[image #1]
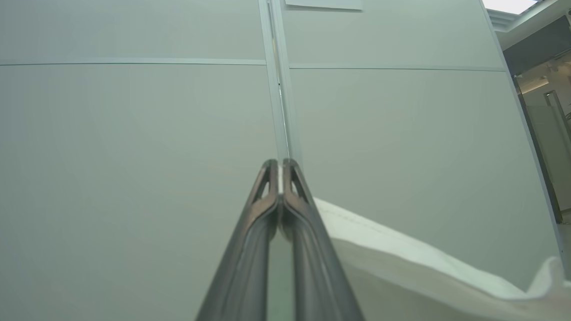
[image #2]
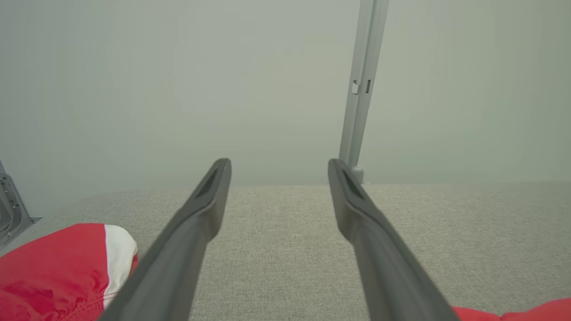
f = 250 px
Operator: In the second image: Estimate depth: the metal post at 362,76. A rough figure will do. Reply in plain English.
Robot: It's 0.64 meters away.
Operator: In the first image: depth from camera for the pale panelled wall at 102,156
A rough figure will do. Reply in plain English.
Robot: Roughly 0.59 meters from the viewpoint.
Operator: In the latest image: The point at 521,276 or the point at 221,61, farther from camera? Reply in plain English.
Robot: The point at 221,61, it's more distant.
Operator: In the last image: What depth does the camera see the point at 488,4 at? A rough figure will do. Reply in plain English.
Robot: 0.59 meters from the camera.
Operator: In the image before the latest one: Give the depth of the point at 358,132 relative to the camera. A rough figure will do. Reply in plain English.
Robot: It's about 0.79 meters away.
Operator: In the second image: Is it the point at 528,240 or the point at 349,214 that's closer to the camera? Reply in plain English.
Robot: The nearer one is the point at 349,214.
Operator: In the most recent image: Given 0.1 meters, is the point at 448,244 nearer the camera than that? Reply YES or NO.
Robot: NO
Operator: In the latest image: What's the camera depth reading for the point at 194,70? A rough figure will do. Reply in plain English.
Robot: Somewhere near 0.58 meters.
